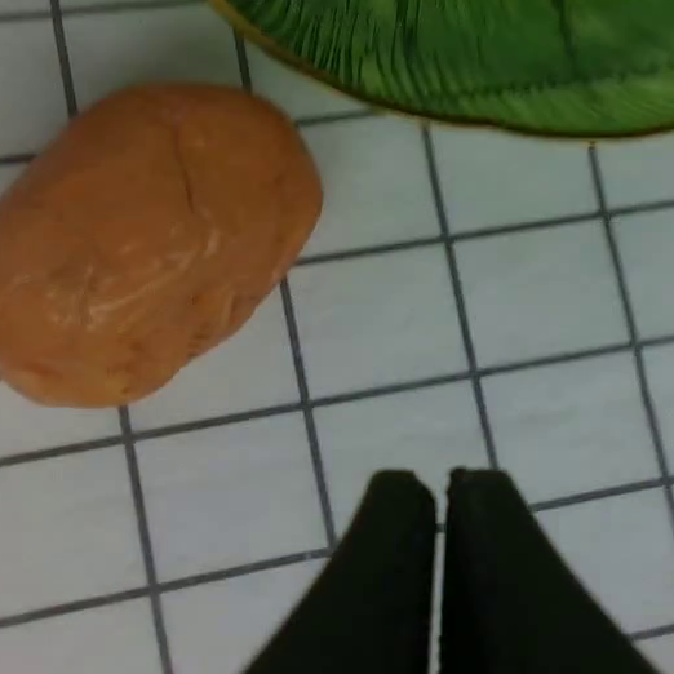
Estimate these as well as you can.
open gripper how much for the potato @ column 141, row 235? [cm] 6.0 centimetres.
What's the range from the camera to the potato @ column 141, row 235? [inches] 10.0 inches.
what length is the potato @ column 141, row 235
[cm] 8.8 centimetres.
